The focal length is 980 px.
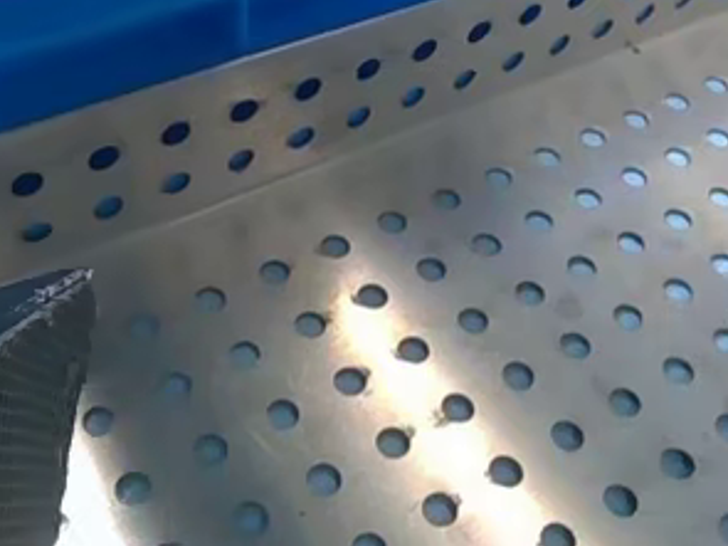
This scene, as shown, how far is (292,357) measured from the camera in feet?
0.679

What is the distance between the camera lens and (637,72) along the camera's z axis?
281 mm

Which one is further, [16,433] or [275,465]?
[275,465]

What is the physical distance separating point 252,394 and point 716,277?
115mm

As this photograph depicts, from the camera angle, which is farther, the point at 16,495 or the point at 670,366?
the point at 670,366

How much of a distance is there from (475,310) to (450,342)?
0.011 m

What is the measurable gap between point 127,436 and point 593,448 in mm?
93

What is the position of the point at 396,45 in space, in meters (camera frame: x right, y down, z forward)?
(0.008, -0.052, 0.221)

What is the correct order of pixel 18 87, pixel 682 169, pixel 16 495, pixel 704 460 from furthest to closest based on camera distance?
pixel 682 169 > pixel 704 460 > pixel 18 87 > pixel 16 495

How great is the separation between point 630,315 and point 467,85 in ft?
0.235

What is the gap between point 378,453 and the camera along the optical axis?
196mm

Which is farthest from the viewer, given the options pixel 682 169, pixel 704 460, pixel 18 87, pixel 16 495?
pixel 682 169

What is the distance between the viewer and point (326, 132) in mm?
233

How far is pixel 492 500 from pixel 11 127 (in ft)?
0.382

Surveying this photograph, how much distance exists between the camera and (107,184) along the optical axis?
0.663 ft

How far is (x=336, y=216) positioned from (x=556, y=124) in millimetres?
71

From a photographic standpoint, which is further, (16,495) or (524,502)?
(524,502)

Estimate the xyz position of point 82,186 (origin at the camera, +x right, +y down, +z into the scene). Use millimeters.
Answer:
(-58, -18, 198)

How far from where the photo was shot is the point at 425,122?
25.4 centimetres

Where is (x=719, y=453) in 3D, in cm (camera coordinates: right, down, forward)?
(7.3, 3.7, 20.7)

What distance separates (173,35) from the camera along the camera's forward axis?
7.43 inches

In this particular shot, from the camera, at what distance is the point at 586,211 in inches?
9.61

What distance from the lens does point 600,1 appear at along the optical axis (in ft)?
0.848
